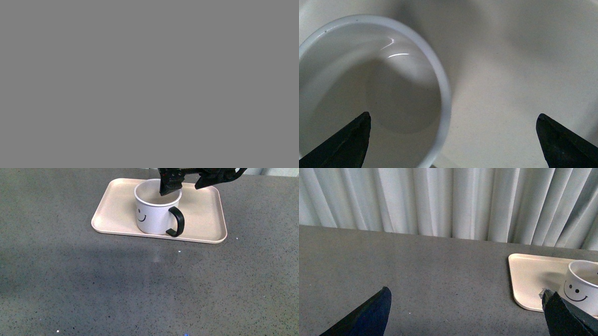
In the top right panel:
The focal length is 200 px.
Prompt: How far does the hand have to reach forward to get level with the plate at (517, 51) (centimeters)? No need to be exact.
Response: Close to 8 centimeters.

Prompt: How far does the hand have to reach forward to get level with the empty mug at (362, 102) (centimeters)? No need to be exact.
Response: Close to 6 centimeters.

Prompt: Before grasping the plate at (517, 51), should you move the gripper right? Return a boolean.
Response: true

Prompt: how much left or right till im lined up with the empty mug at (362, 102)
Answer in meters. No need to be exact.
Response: 0.07 meters to the left to line up with the empty mug at (362, 102).

